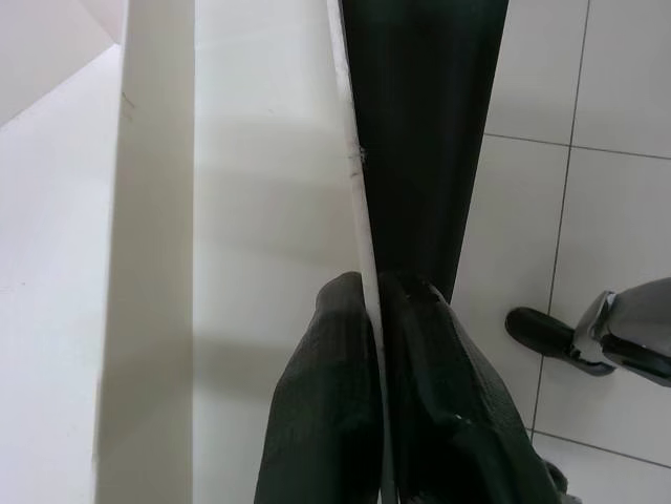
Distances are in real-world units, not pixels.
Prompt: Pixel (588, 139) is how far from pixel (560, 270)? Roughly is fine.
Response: about 278 mm

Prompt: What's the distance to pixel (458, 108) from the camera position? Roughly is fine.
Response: about 138 mm

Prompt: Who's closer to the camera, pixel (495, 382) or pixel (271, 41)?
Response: pixel (495, 382)

